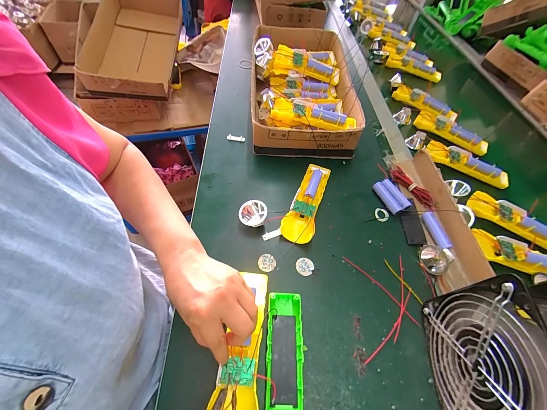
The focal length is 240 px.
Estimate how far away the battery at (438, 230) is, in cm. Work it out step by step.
Opposite edges: (425, 212), (447, 249)
Real span: about 7.1 cm
Span in pixels = sqrt((447 - 425)^2 + (249 - 212)^2) = 43 px
Distance from the camera = focal length * real span / span in pixels = 240 * 7.1 / 43 = 39.6 cm
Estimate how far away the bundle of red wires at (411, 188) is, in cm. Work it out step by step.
Opposite edges: (389, 168), (433, 205)
Real span: about 10.8 cm
Span in pixels = sqrt((433 - 389)^2 + (205 - 168)^2) = 57 px
Distance from the camera = focal length * real span / span in pixels = 240 * 10.8 / 57 = 45.5 cm
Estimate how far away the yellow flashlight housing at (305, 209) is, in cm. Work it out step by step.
Opposite edges: (318, 165), (292, 242)
Real span: about 13.7 cm
Span in pixels = sqrt((318 - 292)^2 + (242 - 165)^2) = 81 px
Distance from the camera = focal length * real span / span in pixels = 240 * 13.7 / 81 = 40.6 cm
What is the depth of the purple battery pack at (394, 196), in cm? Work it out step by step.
Opposite edges: (377, 181), (403, 210)
Real span: about 7.0 cm
Span in pixels = sqrt((403 - 377)^2 + (210 - 181)^2) = 39 px
Distance from the camera = focal length * real span / span in pixels = 240 * 7.0 / 39 = 43.1 cm
